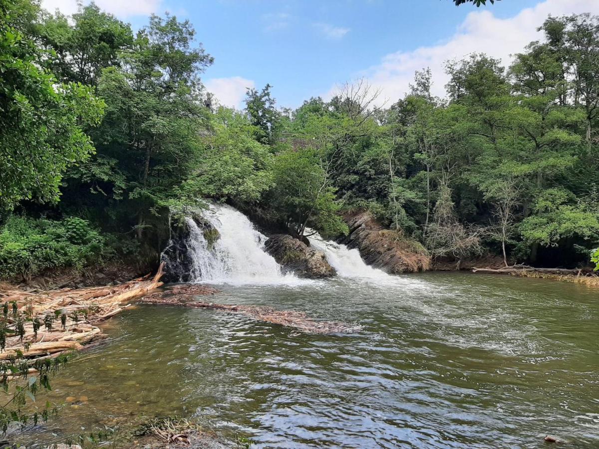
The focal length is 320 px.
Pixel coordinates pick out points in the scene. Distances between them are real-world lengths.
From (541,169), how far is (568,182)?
3241 millimetres

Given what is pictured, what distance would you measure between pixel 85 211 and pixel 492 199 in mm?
26314

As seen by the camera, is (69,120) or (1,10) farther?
(69,120)

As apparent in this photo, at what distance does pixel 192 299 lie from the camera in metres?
11.7

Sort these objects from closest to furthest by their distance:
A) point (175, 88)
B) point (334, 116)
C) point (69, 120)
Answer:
point (69, 120)
point (175, 88)
point (334, 116)

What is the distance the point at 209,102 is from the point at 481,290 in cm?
2748

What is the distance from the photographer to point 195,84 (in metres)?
18.1

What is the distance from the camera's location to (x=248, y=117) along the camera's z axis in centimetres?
3338

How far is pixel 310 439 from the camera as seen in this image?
4137mm

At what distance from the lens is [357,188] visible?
1129 inches

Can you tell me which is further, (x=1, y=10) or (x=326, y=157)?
(x=326, y=157)

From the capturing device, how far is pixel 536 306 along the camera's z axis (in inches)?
455

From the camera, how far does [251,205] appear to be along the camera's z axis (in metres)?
21.7

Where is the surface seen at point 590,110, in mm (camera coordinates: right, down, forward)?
(20953, -8219, 23188)

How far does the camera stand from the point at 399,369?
6191mm

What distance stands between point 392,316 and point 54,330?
8.78 meters

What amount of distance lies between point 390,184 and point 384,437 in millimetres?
24268

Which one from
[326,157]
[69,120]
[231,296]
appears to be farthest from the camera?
[326,157]

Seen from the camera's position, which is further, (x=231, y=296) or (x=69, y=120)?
(x=231, y=296)

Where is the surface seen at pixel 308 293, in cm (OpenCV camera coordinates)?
(39, 288, 1342)

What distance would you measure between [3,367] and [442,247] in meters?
24.6

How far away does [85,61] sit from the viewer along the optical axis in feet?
52.9

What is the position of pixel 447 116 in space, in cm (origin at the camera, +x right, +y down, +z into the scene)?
(1140, -828, 2478)
